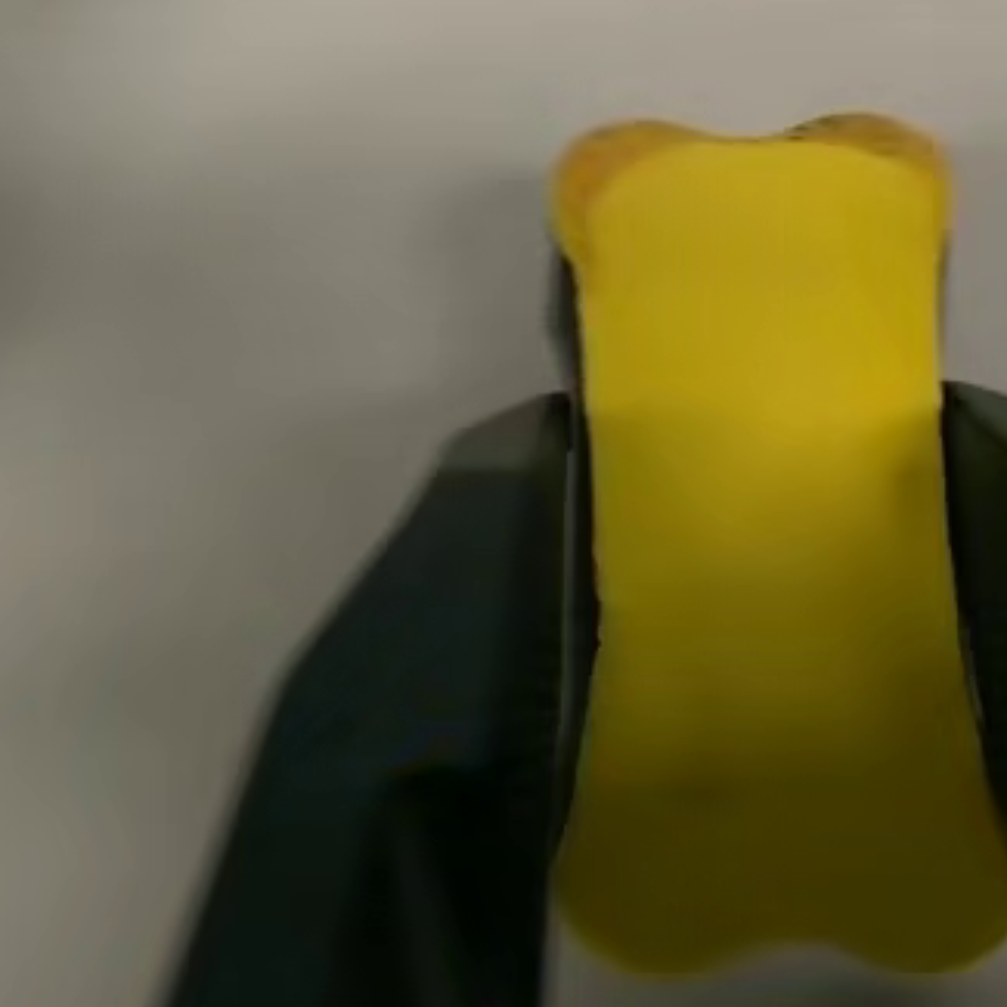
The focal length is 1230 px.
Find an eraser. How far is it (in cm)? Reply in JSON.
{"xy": [760, 636], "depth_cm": 8.9}
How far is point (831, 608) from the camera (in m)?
0.089
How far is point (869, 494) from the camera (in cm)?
9.2
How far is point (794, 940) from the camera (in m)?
0.086
